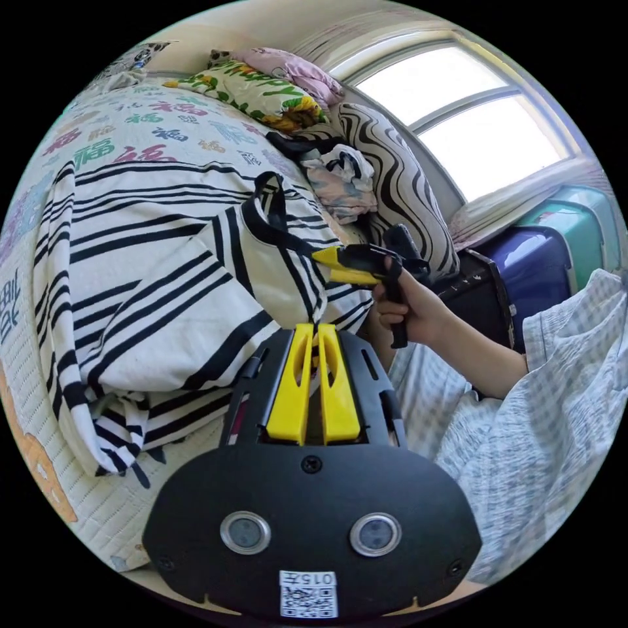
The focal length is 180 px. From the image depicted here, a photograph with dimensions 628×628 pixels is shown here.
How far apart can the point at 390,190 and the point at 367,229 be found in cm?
16.7

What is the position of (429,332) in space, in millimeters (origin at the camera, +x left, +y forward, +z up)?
(-143, 212, -16)

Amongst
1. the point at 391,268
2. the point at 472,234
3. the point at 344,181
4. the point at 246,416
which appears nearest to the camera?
the point at 246,416

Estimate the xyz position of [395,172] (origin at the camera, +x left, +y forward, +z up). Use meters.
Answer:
(-0.263, 0.477, 0.506)

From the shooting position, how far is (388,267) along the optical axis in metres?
0.203

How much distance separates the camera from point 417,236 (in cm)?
48.9

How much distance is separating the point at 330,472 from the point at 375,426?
0.026 m

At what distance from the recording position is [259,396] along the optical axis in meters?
0.072

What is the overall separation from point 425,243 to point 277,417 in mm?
611

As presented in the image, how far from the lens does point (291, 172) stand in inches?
17.27

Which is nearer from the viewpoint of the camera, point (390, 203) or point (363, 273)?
point (363, 273)

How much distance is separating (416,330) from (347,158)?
0.551m

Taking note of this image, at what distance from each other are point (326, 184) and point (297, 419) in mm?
615

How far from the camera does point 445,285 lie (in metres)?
0.544

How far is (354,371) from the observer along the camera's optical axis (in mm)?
84

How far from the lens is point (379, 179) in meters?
0.496

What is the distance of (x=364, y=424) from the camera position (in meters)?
0.062

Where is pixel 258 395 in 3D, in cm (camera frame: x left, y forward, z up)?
(2.6, 7.2, -3.2)

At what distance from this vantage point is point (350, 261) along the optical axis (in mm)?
202

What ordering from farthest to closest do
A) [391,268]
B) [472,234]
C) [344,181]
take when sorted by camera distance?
[472,234], [344,181], [391,268]

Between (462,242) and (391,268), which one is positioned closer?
(391,268)

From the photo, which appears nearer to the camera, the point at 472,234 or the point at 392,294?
the point at 392,294

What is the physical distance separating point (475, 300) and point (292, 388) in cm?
63.4
